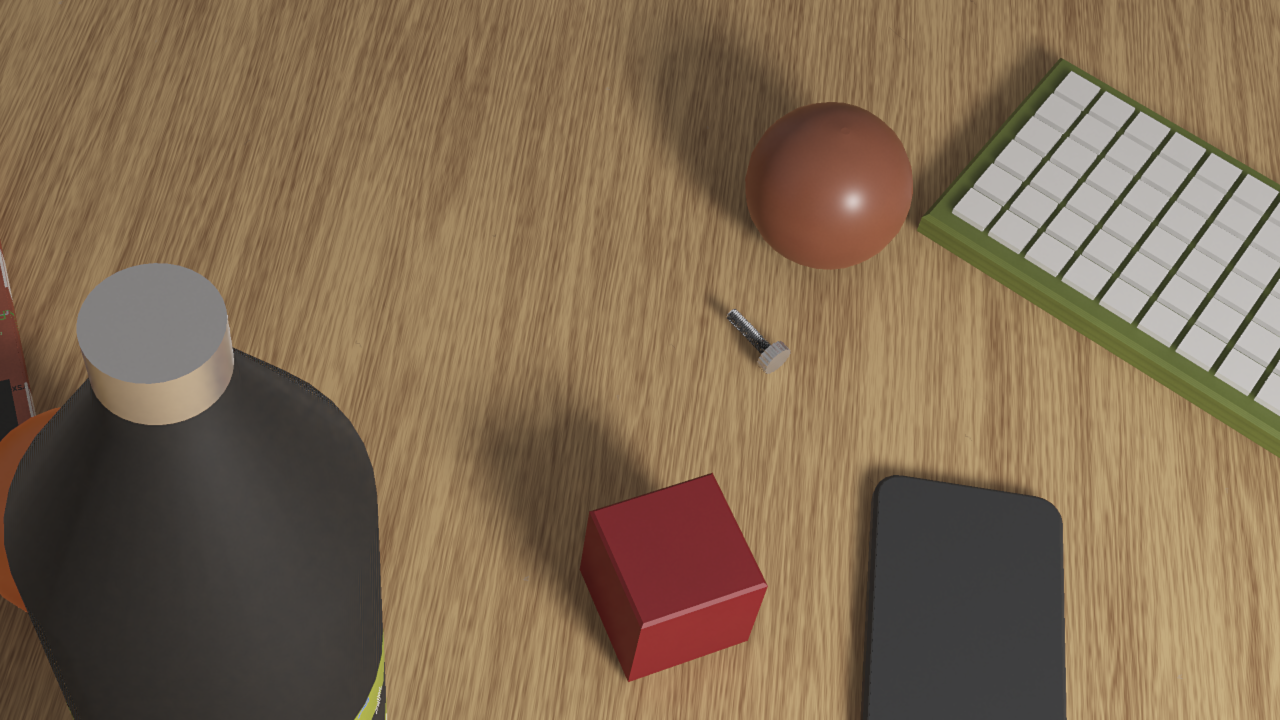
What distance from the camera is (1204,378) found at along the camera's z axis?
0.75 meters

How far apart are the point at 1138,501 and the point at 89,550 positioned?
473 millimetres

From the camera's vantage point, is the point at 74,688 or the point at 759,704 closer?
the point at 74,688

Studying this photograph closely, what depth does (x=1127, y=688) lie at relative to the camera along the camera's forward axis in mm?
681

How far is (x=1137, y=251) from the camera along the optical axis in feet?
2.58

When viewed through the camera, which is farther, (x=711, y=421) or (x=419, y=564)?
(x=711, y=421)

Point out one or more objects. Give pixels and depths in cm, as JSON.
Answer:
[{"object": "bolt", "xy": [767, 351], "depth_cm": 73.5}, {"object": "cube", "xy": [671, 576], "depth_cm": 63.2}]

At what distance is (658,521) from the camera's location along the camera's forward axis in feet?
2.11

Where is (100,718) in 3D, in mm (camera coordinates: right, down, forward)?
(-134, 89, 437)

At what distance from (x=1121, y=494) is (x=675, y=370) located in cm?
19.2

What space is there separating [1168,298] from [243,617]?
0.50 m

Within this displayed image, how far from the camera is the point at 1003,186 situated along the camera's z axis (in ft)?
2.60

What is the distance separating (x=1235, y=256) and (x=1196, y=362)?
0.07m

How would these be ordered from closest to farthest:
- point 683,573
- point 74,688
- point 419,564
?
point 74,688 < point 683,573 < point 419,564

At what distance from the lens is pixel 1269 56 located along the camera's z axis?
0.88 m

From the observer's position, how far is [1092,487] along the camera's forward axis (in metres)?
0.73

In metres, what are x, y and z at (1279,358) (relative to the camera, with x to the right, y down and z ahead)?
(0.277, -0.001, 0.760)

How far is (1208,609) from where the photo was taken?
0.70 metres
